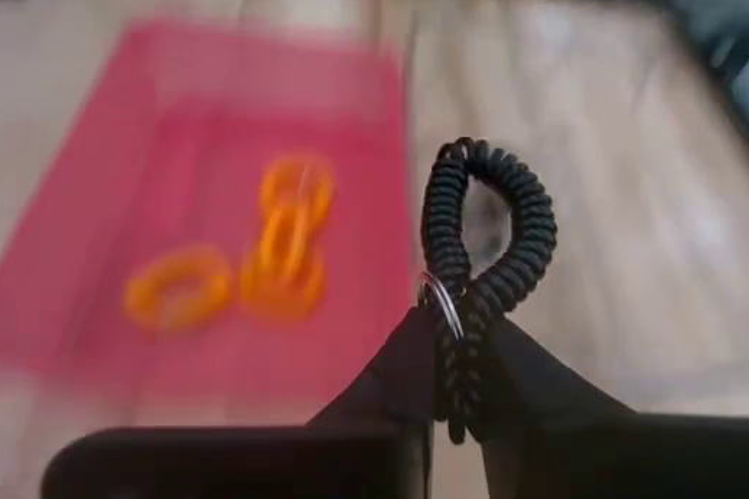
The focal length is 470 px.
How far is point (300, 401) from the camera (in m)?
0.25
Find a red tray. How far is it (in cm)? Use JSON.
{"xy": [214, 100], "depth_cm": 36.7}
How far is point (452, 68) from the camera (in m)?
0.46
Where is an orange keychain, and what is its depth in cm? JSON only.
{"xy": [195, 267], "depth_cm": 28.0}
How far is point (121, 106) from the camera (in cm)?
29.3
